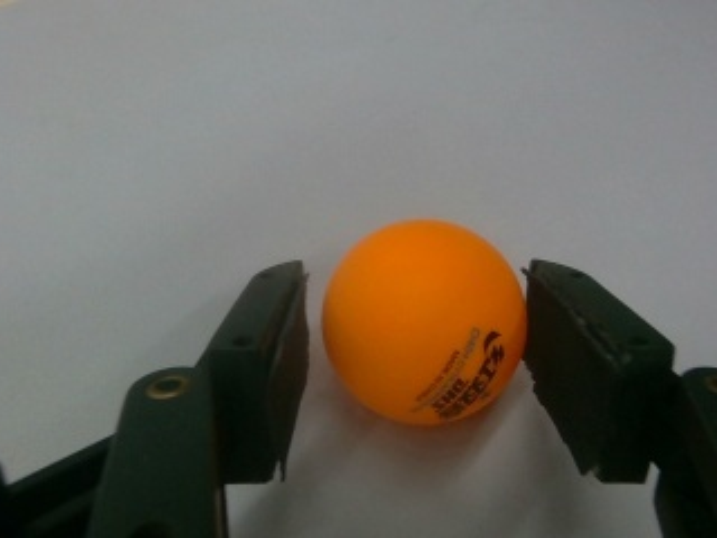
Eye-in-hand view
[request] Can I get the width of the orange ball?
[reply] About 0.032m.
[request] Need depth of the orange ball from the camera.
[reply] About 0.075m.
